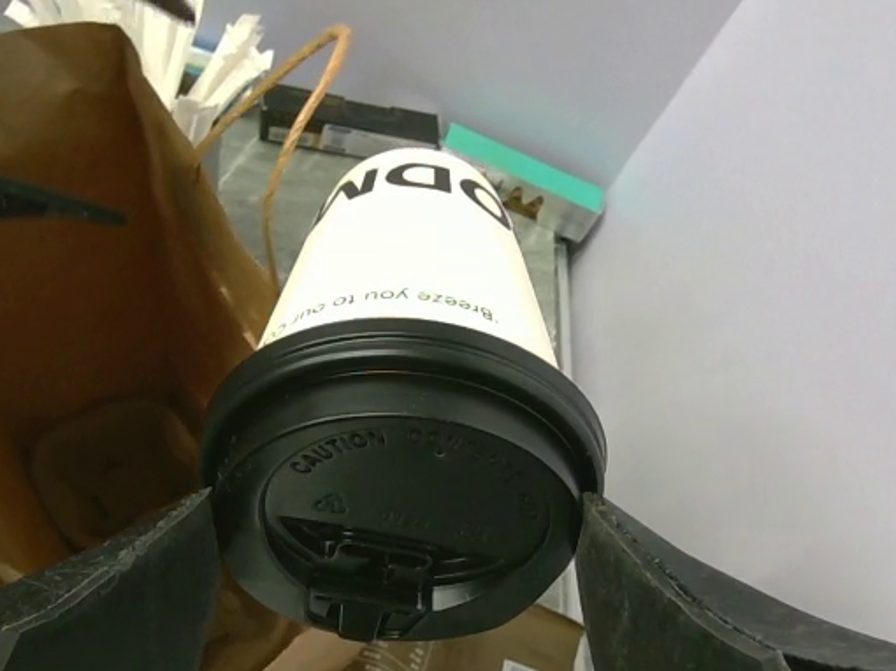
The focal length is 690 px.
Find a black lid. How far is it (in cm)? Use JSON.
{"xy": [399, 466], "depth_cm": 13.4}
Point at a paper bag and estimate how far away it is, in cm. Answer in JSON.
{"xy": [67, 346], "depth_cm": 42.6}
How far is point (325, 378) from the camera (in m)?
0.128
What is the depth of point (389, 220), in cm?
16.8
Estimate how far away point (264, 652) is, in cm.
45.4
